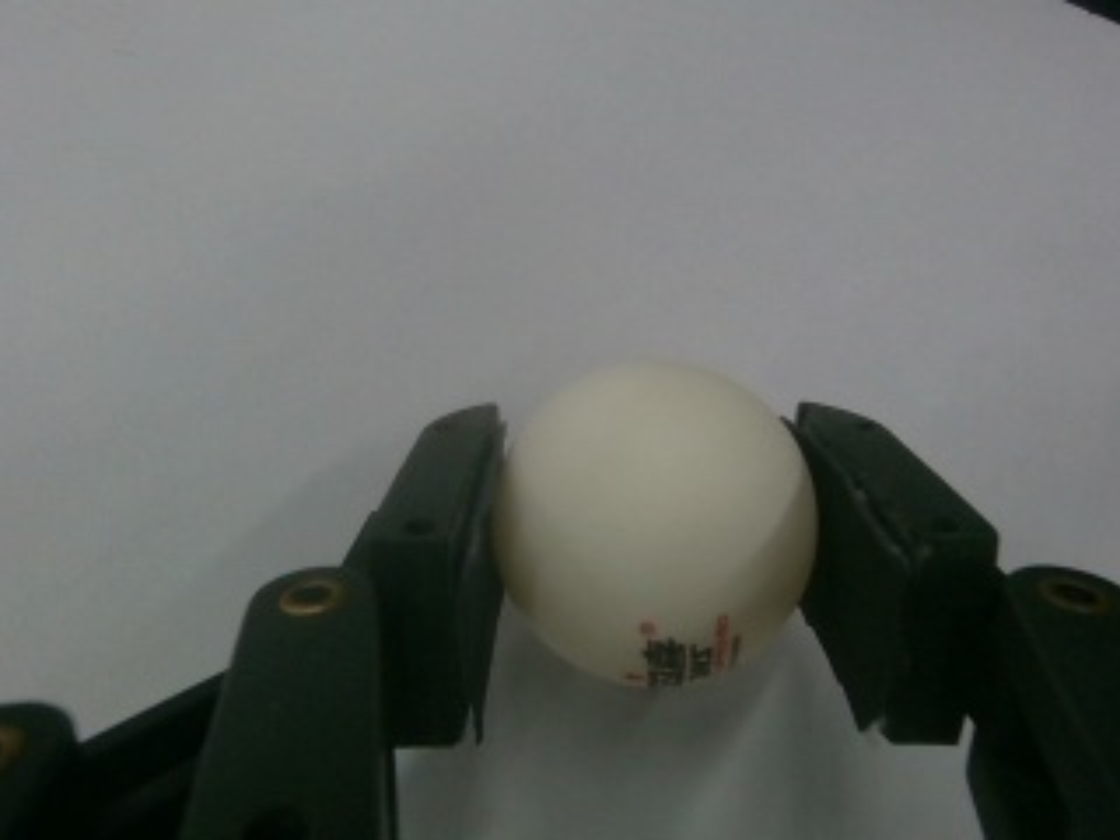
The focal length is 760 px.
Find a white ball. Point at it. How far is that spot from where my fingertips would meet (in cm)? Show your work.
Where the fingertips would meet: pixel (639, 470), depth ≈ 11.4 cm
White ball: pixel (652, 516), depth ≈ 6.8 cm
Forward = object depth − fingertip depth = 6.8 − 11.4 = -4.6 cm
Right of the fingertips ≈ -0.3 cm
Down from the fingertips ≈ 0.1 cm
Straight-line distance = √(forward² + right² + down²) = √((-4.6)² + (-0.3)² + 0.1²) = 4.6 cm
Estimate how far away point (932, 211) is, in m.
0.178
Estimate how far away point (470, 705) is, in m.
0.074
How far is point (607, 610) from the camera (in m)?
0.072
